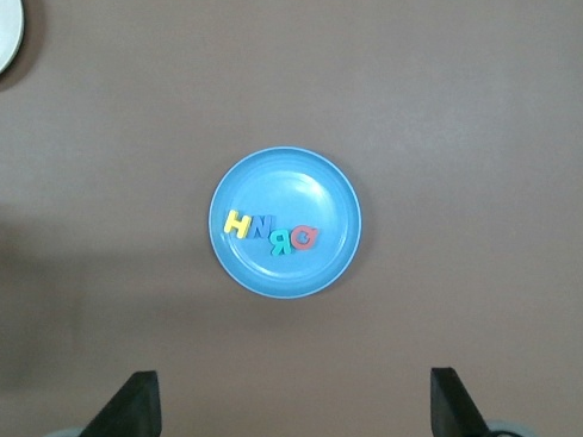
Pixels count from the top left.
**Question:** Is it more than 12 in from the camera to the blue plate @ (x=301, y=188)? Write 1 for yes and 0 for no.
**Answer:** 1

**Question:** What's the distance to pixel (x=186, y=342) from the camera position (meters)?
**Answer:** approximately 0.655 m

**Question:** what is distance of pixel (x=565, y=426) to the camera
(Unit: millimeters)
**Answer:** approximately 611 mm

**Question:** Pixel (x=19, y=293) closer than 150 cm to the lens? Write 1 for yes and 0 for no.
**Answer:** 1

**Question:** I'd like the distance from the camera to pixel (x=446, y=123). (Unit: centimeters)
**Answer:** approximately 59.2 cm

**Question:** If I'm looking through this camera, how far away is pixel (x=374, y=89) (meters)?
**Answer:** approximately 0.599 m

